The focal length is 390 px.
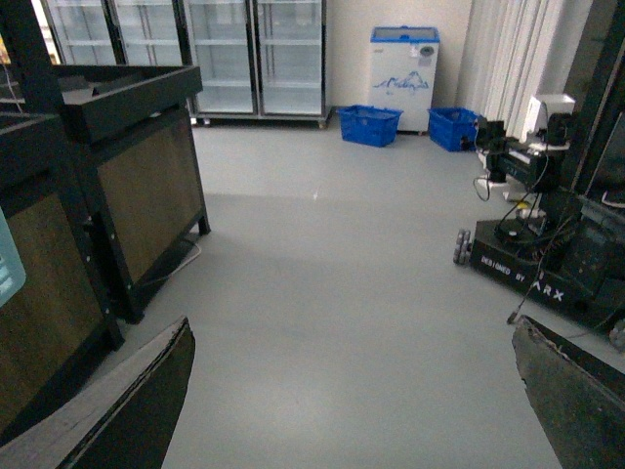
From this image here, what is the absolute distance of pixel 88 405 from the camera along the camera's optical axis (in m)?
0.069

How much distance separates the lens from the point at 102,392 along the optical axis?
0.235 ft

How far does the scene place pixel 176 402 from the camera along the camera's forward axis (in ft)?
0.294

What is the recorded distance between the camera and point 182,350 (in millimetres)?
92

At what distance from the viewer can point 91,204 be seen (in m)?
1.038

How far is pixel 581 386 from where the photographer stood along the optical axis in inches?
3.03

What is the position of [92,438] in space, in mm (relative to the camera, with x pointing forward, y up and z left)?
(63, -32, 36)

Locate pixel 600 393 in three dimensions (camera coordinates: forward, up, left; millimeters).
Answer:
(73, -29, -54)

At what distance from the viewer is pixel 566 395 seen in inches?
3.19

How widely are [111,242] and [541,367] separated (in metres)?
1.211

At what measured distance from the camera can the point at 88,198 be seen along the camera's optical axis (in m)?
1.029

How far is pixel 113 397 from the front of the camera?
7.0 centimetres

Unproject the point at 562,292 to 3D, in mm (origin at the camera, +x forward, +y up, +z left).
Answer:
(1241, -172, -805)
